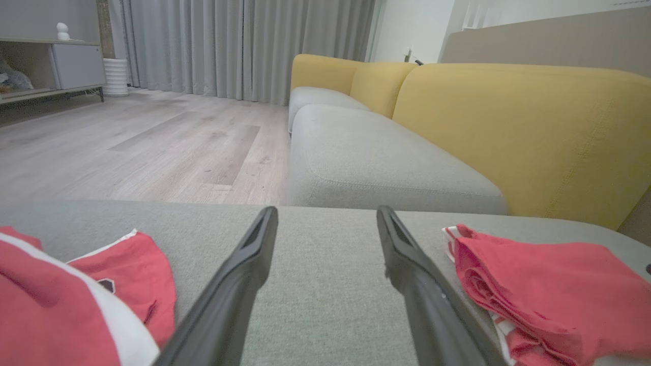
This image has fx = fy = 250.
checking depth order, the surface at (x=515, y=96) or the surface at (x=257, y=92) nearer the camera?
The surface at (x=515, y=96).
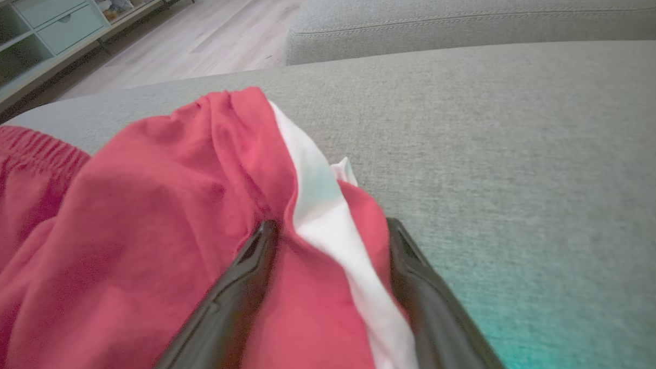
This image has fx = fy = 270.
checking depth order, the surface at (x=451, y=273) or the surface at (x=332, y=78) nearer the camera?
The surface at (x=451, y=273).
